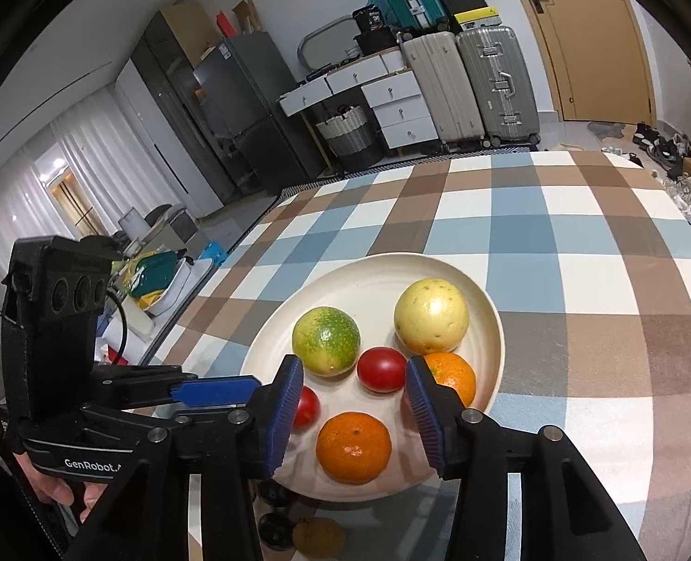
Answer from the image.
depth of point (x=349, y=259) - 0.4 m.
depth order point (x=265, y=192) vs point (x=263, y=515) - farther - Point (x=265, y=192).
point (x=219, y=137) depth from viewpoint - 3.1 m.
